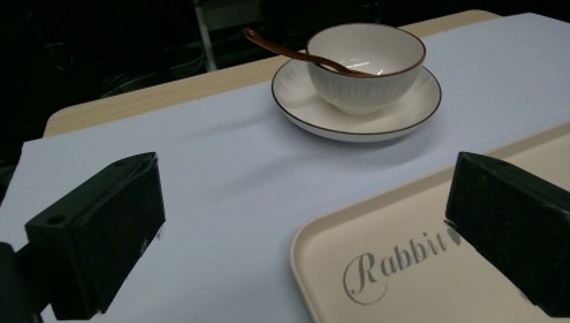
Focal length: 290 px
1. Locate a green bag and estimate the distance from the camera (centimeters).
I'd need a view that shows the green bag, and this one doesn't.
